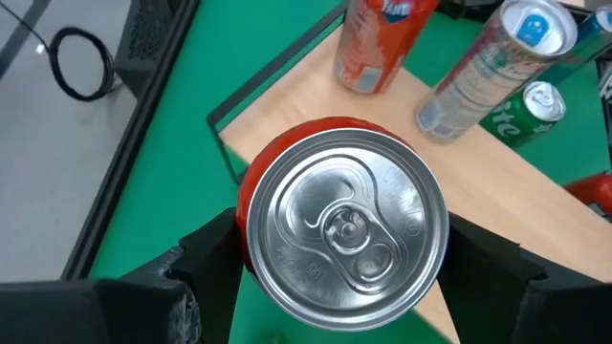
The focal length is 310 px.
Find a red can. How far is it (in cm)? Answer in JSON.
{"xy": [383, 22], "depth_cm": 23.3}
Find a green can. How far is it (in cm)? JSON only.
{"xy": [530, 113], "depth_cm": 37.3}
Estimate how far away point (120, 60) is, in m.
0.79
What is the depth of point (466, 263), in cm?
8.3
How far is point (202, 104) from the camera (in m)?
0.47
